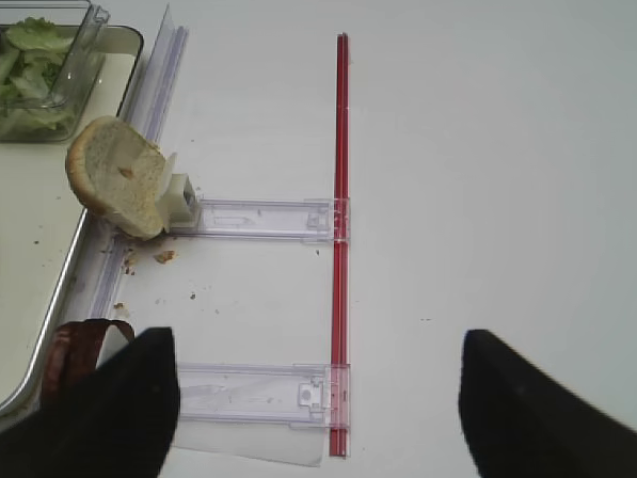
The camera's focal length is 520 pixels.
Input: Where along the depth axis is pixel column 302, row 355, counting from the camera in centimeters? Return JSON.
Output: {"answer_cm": 34.5}
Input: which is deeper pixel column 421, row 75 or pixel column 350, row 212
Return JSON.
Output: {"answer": "pixel column 421, row 75"}
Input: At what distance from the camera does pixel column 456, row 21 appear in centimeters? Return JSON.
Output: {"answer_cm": 53.8}
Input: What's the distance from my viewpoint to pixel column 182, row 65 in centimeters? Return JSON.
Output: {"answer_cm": 50.1}
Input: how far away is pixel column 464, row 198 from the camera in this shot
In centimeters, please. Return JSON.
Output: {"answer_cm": 41.5}
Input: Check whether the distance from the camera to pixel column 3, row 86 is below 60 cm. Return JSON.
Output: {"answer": true}
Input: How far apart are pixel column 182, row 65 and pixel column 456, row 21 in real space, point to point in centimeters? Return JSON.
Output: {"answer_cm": 28.2}
